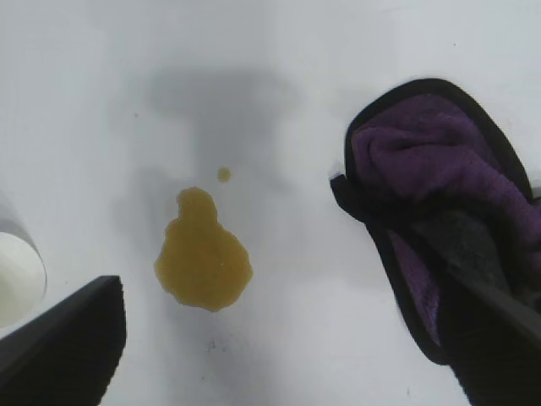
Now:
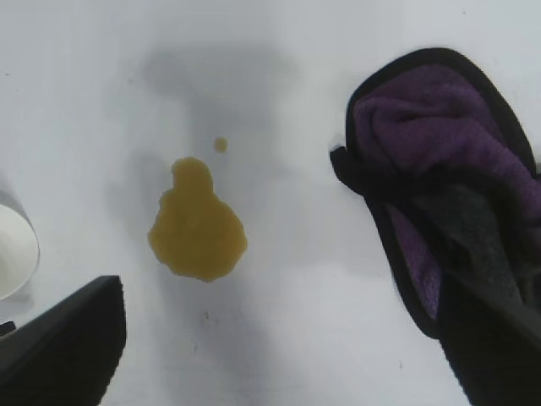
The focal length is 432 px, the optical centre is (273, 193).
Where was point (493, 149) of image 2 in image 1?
[488, 175]
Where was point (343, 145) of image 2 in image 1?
[343, 173]
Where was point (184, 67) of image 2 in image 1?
[188, 100]
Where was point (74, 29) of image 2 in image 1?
[82, 66]
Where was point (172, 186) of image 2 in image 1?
[177, 216]
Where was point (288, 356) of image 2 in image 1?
[295, 385]
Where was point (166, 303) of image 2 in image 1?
[172, 332]
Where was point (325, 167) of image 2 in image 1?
[325, 194]
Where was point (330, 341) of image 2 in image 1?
[336, 368]
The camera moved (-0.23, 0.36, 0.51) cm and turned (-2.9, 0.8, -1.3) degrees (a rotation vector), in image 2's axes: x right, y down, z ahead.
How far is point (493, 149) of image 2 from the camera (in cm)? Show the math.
In image 1: (488, 175)
Lens distortion: small
With the camera's turn undone = (488, 175) rotated by (2.9, -0.8, 1.3) degrees = (482, 158)
Parallax in x = 482 − 493 = -11 px
Pixels from centre = 482 − 273 = 209 px
Depth = (focal length × move right − pixels from centre × move ahead) / parallax = (432 × (-0.23) − 209 × 0.51) / (-11) = (-99.36 − 106.59) / (-11) = -205.95 / (-11) = 18.7 cm
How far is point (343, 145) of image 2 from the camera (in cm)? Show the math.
In image 1: (343, 173)
Lens distortion: small
With the camera's turn undone = (343, 173) rotated by (2.9, -0.8, 1.3) degrees = (338, 153)
Parallax in y = 153 − 145 = 8 px, too small to triangulate
Depth ≈ 23.9 cm
